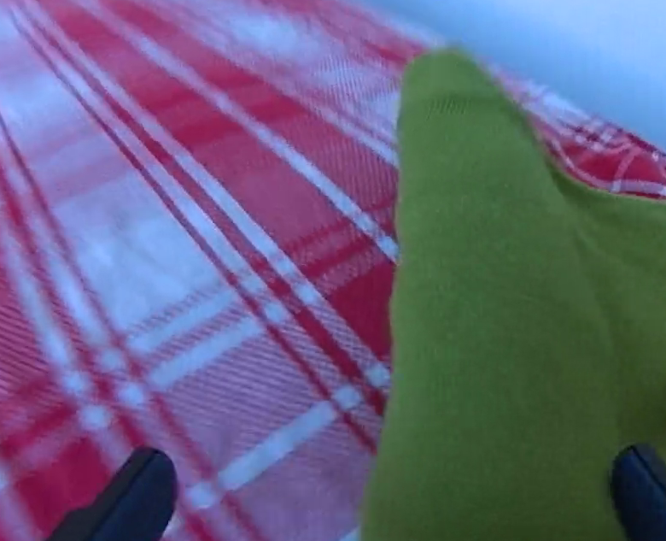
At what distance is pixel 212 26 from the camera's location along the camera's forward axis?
33.5 centimetres

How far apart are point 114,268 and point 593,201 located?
179 millimetres

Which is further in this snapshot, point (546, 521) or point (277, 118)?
point (277, 118)

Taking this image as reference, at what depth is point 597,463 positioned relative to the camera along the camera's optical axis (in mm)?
95

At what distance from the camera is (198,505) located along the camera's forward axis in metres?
0.135

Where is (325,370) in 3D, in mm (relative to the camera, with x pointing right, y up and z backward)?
(-3, -33, -168)

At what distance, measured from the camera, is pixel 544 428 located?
0.097 metres

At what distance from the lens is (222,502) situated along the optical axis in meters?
0.137

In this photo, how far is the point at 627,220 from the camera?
0.557ft

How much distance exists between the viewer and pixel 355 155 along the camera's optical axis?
0.235m

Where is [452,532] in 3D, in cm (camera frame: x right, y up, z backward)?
(2.1, -4.9, -8.6)

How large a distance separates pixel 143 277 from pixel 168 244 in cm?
1.7

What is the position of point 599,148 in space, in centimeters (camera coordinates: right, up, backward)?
(16.4, 7.9, -28.7)

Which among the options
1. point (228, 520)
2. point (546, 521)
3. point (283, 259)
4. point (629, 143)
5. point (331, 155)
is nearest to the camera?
point (546, 521)

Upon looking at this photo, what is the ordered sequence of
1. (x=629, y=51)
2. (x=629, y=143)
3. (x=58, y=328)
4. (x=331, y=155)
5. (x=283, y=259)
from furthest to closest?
(x=629, y=51), (x=629, y=143), (x=331, y=155), (x=283, y=259), (x=58, y=328)

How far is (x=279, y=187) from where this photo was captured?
215mm

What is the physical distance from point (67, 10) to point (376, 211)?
33.8 centimetres

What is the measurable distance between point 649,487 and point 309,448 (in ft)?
0.329

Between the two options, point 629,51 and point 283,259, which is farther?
point 629,51

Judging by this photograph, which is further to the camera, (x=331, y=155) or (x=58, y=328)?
(x=331, y=155)

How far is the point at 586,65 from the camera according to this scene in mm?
1034

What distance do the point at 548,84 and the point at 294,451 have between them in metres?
1.230

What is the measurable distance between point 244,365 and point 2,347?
8.8 cm
